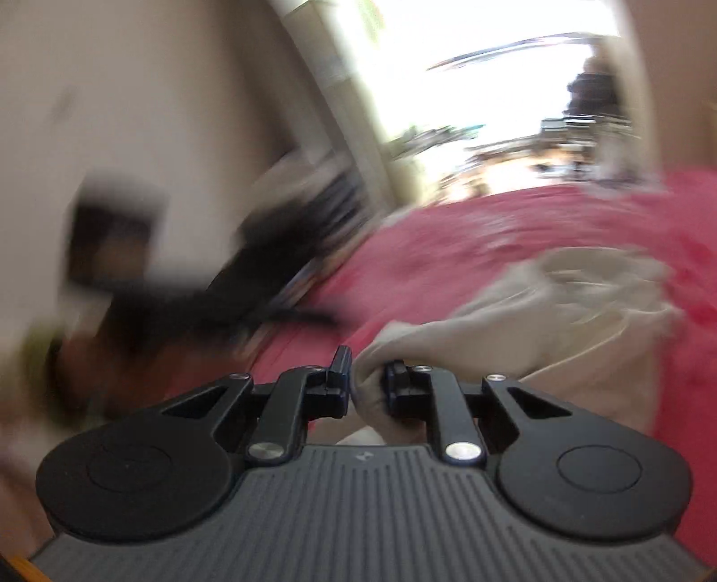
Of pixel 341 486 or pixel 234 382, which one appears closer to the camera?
pixel 341 486

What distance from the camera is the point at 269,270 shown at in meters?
0.619

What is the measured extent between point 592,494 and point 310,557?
5.0 centimetres

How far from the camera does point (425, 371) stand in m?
0.101

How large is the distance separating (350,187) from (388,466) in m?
0.764

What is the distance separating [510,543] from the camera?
3.8 cm

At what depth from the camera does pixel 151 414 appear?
63 mm

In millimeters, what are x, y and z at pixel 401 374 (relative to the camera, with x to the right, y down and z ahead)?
(11, 27, 105)

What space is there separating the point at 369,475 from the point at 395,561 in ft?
0.060

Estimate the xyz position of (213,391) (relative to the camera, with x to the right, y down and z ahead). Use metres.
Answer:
(-0.042, 0.027, 0.081)

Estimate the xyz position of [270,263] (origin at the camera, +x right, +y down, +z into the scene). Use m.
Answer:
(-0.186, -0.055, 0.631)

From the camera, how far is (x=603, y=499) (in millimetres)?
40

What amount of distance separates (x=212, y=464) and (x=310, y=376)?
0.048m

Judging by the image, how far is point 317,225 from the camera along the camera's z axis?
690mm

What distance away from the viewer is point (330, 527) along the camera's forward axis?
0.043 meters

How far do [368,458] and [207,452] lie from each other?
32mm

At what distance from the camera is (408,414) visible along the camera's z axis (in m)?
0.098

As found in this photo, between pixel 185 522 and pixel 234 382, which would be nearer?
pixel 185 522

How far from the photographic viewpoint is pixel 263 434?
0.210ft

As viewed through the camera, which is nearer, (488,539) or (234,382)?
(488,539)
